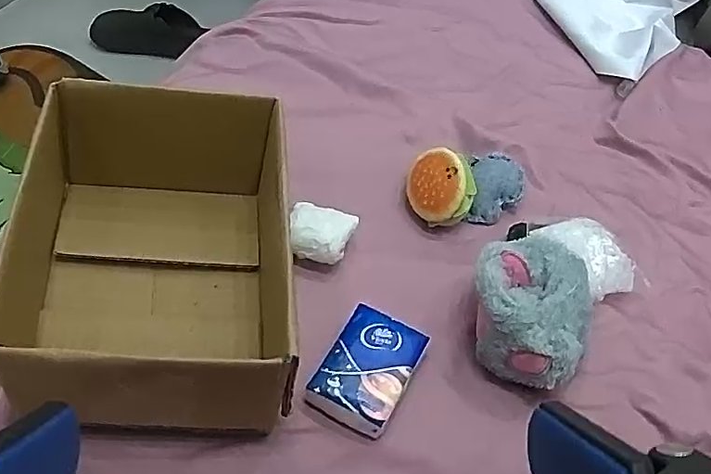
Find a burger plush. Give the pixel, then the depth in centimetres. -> 441,183, 48.3 cm
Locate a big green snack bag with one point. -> I don't see a big green snack bag.
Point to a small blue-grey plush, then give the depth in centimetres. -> 500,185, 50.2 cm
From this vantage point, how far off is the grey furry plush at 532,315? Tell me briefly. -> Approximately 38.3 cm.
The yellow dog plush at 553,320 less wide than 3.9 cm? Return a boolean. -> I don't see any yellow dog plush in this image.
